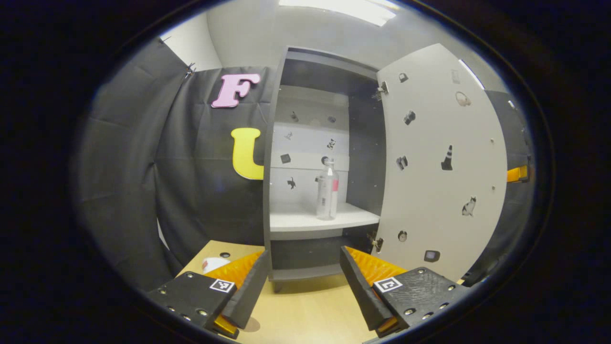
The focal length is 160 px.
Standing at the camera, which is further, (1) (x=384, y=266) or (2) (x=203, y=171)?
(2) (x=203, y=171)

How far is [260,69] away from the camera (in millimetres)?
949

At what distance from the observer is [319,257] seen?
613 millimetres

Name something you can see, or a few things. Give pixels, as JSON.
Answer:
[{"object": "pale wooden table", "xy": [305, 310]}]

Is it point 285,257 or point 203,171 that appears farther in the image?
point 203,171

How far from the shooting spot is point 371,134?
620mm

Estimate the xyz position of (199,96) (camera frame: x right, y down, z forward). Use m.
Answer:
(-0.823, -0.695, 0.823)

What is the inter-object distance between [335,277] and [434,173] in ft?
2.392

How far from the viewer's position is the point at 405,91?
36.3 cm

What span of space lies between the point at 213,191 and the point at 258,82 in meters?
0.977

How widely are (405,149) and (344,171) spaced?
1.433 feet

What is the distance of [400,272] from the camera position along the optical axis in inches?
3.14

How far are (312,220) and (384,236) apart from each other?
289mm

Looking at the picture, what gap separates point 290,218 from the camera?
531 millimetres

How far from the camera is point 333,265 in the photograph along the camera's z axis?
0.538 metres

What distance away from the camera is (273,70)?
0.976 meters

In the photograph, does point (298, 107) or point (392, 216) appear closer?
point (392, 216)

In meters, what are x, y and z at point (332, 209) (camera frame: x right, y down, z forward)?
(0.101, 0.141, 0.526)
